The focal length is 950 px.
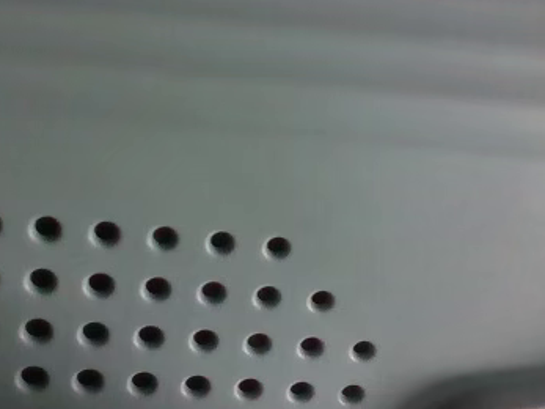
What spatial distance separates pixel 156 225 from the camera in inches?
6.25

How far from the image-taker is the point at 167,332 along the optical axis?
16.8cm

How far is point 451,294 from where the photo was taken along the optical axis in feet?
0.57

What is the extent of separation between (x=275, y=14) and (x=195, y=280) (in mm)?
47

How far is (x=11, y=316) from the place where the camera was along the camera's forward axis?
6.35 inches

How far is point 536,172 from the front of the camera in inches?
6.50

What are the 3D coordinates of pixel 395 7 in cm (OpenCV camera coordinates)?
(2.0, -3.2, 15.8)

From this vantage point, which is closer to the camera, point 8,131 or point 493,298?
point 8,131

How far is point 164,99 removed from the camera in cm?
15.2

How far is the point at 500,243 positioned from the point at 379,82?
0.04 m

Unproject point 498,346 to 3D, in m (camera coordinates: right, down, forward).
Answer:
(0.041, 0.026, 0.181)

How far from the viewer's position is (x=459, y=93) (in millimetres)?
159

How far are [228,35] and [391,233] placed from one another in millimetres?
44

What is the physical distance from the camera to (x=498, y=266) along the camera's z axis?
17.3 cm

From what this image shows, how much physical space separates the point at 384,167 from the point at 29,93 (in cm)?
5.9

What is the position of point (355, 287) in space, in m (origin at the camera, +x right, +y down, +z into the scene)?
(0.015, 0.014, 0.171)

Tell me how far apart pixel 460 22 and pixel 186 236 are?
57 millimetres

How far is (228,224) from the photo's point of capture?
161mm

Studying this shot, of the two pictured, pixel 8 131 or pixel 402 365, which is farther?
pixel 402 365
